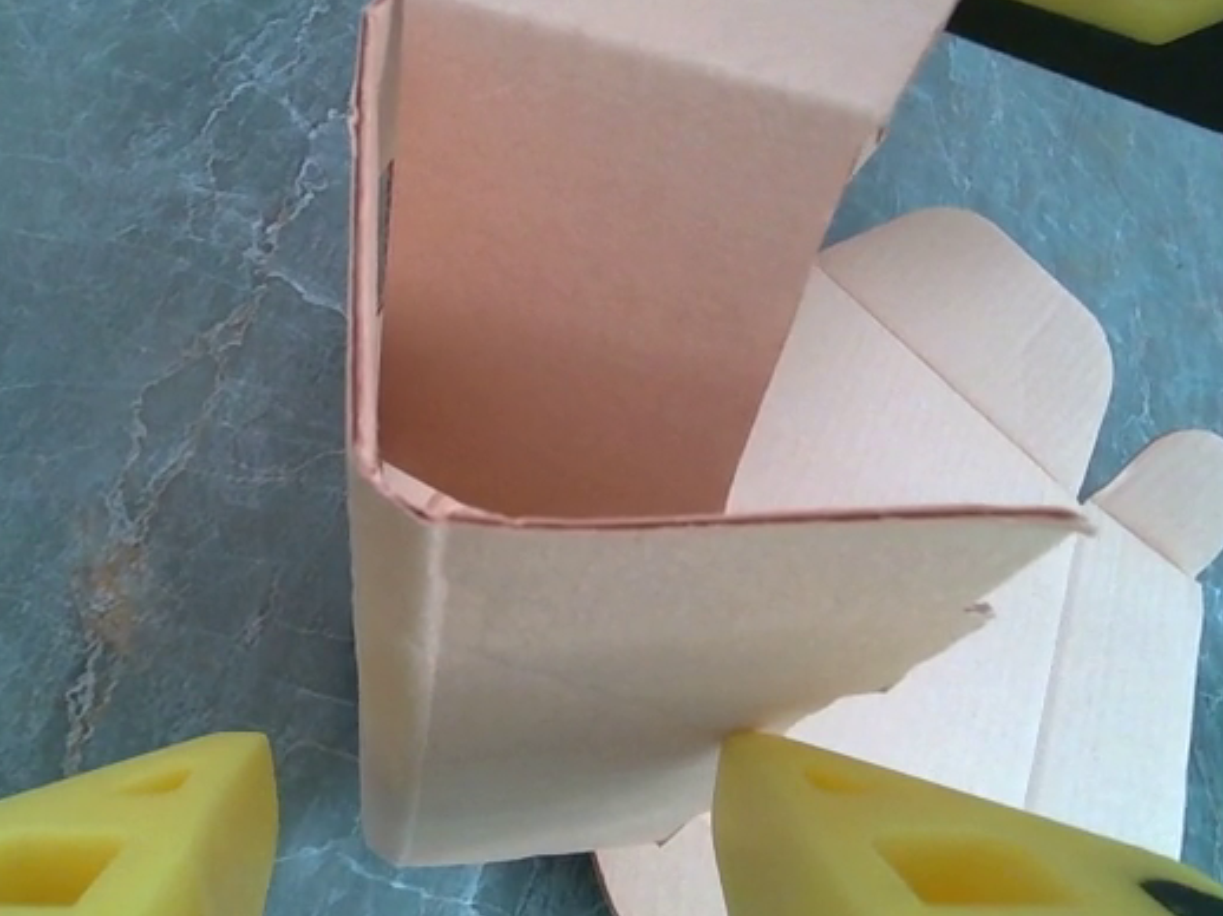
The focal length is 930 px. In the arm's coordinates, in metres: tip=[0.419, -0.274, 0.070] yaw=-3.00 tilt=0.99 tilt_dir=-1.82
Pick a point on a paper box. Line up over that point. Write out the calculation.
Paper box: pixel (589, 291)
Where the gripper would land: (493, 775)
Offset right in the image ≈ -0.012 m (measured parallel to the ground, though from here the point appears right of the landing spot)
Offset up in the image ≈ 0.032 m
Image right, in the arm's axes = (cos(yaw), sin(yaw)) = (cos(-3.00), sin(-3.00)) = (-0.990, -0.141)
Image up, in the arm's axes = (-sin(yaw), cos(yaw)) = (0.141, -0.990)
Move = offset right × image right + offset up × image up = -0.012 × (-0.990, -0.141) + 0.032 × (0.141, -0.990) = (0.016, -0.030) m
Target = tip + move = (0.419, -0.274) + (0.016, -0.030) = (0.435, -0.304) m
Length of the move = √(0.016² + (-0.030)²) = 0.034 m
Already lined up (within 0.02 m)? 0.034 ≥ 0.02, so no
